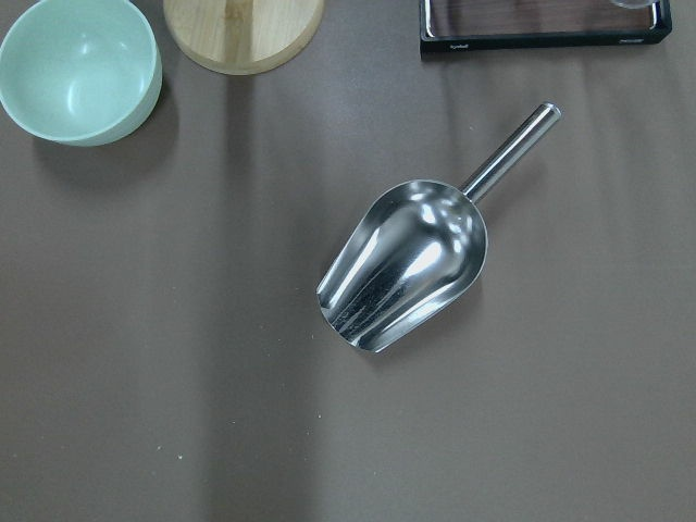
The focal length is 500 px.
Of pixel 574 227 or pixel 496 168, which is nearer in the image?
pixel 496 168

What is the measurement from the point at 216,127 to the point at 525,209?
276 mm

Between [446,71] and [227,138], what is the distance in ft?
0.66

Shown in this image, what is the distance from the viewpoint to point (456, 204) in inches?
14.88

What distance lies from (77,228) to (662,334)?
0.50 metres

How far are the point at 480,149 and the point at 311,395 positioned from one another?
25.0 cm

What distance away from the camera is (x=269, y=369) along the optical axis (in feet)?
1.35

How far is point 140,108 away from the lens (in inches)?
15.93

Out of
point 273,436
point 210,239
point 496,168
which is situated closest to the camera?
point 496,168

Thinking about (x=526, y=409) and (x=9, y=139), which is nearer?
(x=526, y=409)

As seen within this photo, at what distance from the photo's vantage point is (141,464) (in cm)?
40.7

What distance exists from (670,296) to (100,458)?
479 mm

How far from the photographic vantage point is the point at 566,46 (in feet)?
1.43

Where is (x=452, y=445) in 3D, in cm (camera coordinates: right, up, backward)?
(8.1, -14.6, -39.5)

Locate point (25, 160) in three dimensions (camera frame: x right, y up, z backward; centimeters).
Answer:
(-29.3, 8.9, -45.3)

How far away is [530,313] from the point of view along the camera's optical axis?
0.41 meters

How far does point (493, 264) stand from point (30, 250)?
0.40m

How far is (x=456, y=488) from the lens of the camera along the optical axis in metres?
0.39

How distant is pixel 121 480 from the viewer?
406 mm

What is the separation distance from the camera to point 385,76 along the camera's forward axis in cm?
44.4

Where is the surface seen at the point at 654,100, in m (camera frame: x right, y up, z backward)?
(0.259, 0.135, -0.426)

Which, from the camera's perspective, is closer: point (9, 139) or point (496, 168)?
point (496, 168)

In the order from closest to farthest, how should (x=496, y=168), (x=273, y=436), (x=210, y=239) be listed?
(x=496, y=168) → (x=273, y=436) → (x=210, y=239)
